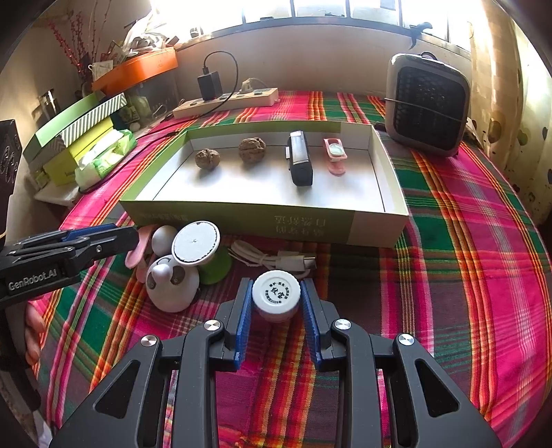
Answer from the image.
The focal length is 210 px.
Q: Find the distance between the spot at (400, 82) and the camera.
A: 7.0 in
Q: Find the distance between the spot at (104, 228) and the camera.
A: 5.7 in
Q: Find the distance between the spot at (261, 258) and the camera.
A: 5.6 in
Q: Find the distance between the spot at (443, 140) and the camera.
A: 7.5 in
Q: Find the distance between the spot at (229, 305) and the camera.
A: 3.8 in
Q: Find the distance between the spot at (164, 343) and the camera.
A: 2.7 in
